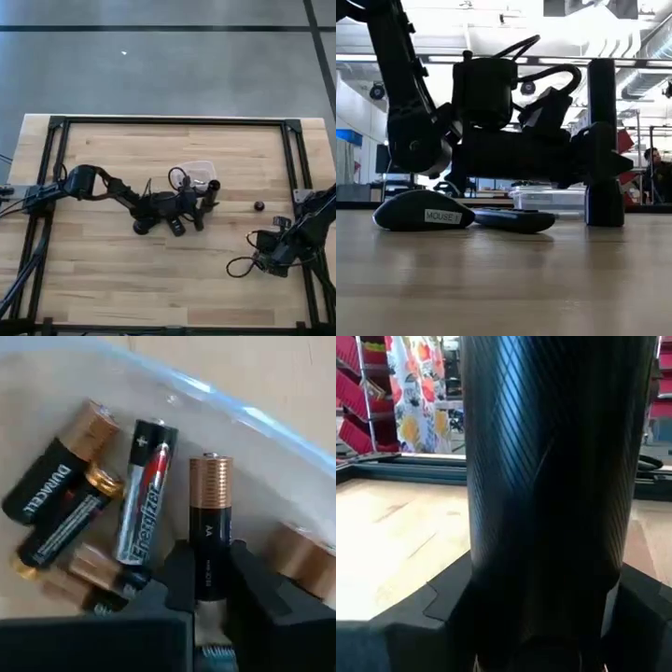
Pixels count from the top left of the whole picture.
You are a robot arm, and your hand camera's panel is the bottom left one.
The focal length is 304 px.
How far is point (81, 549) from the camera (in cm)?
10.7
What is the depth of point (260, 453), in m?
0.108
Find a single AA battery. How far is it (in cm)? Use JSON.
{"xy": [210, 527], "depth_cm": 9.3}
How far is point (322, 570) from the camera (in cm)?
10.0
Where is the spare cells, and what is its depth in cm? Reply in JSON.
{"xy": [89, 512], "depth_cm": 10.5}
